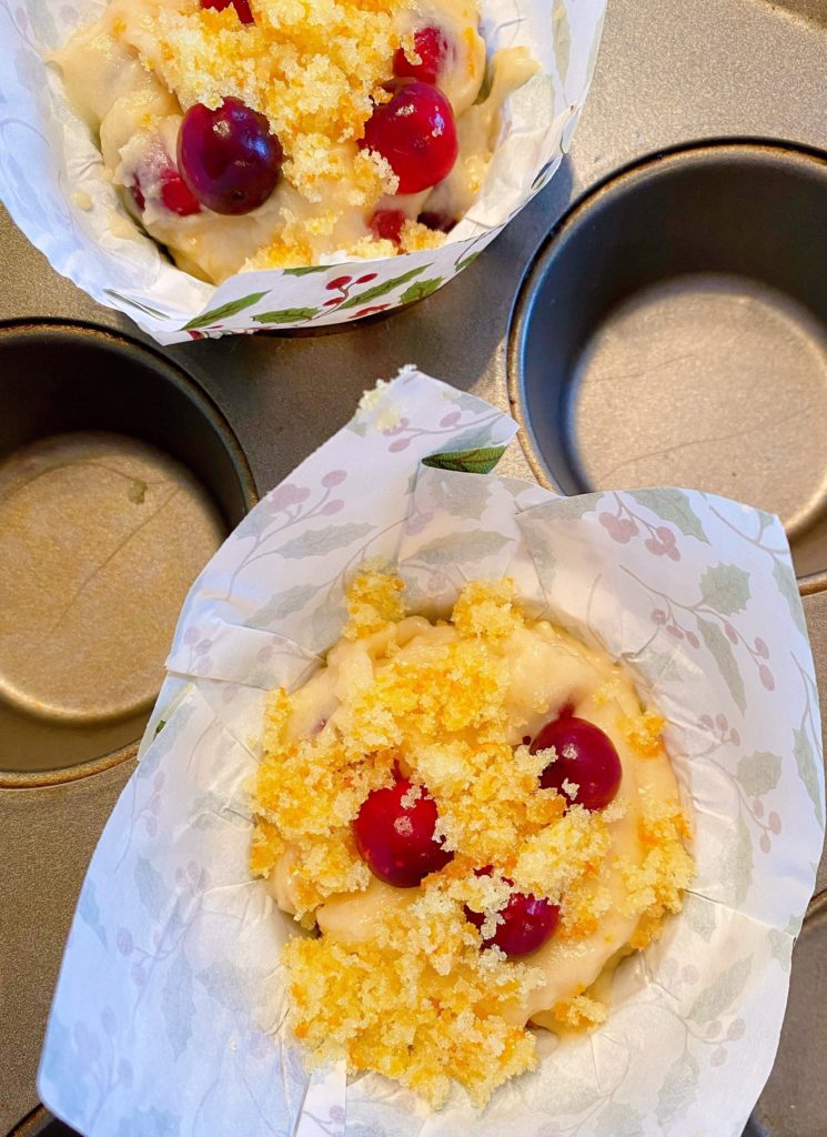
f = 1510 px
depth of the cranberry at column 229, row 156
(in cm)
20.2

From the camera's point of view, is the surface at column 259, row 711 or the surface at column 51, row 652 farther away?
surface at column 51, row 652

So how far away from us is the surface at column 289, row 753 in this picture? (in cm)
20.4

Let me know the depth of the surface at column 481, row 576. (in cm)
21.2

what is distance between the cranberry at column 229, row 156 and the surface at column 259, row 711
(in cm)
7.5

